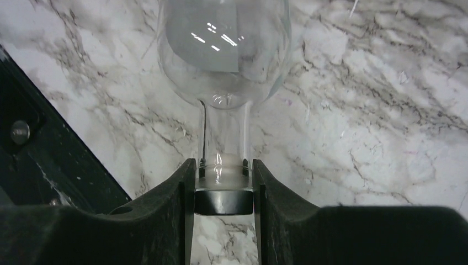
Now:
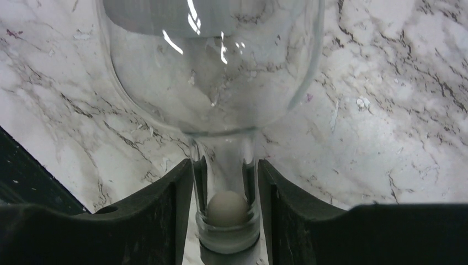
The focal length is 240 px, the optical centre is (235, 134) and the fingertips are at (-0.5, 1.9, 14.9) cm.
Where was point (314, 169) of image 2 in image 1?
[298, 152]
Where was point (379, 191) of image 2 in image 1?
[345, 165]
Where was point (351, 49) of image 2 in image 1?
[313, 71]
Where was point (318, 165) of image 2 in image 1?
[300, 149]
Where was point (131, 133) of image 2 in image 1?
[169, 134]
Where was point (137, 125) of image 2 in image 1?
[174, 128]
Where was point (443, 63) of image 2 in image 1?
[370, 77]
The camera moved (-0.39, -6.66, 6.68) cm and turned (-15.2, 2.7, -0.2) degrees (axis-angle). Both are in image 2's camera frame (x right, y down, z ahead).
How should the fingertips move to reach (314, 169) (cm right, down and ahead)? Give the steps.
In image 1: (298, 152)
Lens distortion: small
Without the rotation = (298, 152) rotated by (15.2, -2.7, 0.2) degrees = (287, 88)
Shift in y = 88 − 169 = -81 px
Pixels from centre = 88 − 134 = -46 px
Depth = (focal length × move down − pixels from centre × move ahead) ÷ shift = (240 × (-6.66) − (-46) × 6.68) ÷ (-81) = (-1598.4 − (-307.28)) ÷ (-81) = -1291.12 ÷ (-81) = 15.9 cm
Right of the camera = (x − centre x) × depth ÷ focal length = (314 − 235) × 15.9 ÷ 240 = 5.2 cm
Down from the camera = (y − centre y) × depth ÷ focal length = (169 − 134) × 15.9 ÷ 240 = 2.3 cm
Offset = (right, down, depth) − fingertips = (5.2, 2.3, 15.9) − (-0.5, 1.9, 14.9) = (5.7, 0.4, 1.0) cm
Would the fingertips close on that exact spot? no
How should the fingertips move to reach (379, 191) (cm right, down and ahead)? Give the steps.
In image 1: (345, 165)
Lens distortion: small
Without the rotation = (345, 165) rotated by (15.2, -2.7, 0.2) degrees = (332, 101)
Shift in y = 101 − 191 = -90 px
Pixels from centre = 101 − 134 = -33 px
Depth = (focal length × move down − pixels from centre × move ahead) ÷ shift = (240 × (-6.66) − (-33) × 6.68) ÷ (-90) = (-1598.4 − (-220.44)) ÷ (-90) = -1377.96 ÷ (-90) = 15.3 cm
Right of the camera = (x − centre x) × depth ÷ focal length = (379 − 235) × 15.3 ÷ 240 = 9.2 cm
Down from the camera = (y − centre y) × depth ÷ focal length = (191 − 134) × 15.3 ÷ 240 = 3.6 cm
Offset = (right, down, depth) − fingertips = (9.2, 3.6, 15.3) − (-0.5, 1.9, 14.9) = (9.7, 1.7, 0.4) cm
Would the fingertips close on that exact spot? no
